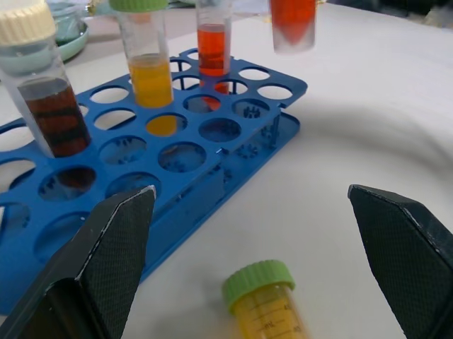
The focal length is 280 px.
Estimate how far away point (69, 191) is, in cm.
16.8
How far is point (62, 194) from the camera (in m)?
0.16
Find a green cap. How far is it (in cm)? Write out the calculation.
Pixel: (257, 281)
Edge pixels: (223, 295), (288, 270)
Size in pixels = √((288 − 223)² + (295 − 270)²) = 70 px
Real size ≈ 3.5 cm
Depth = focal length × real size ÷ size in pixels = 280 × 3.5 ÷ 70 = 14.0 cm
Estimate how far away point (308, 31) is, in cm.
19.1
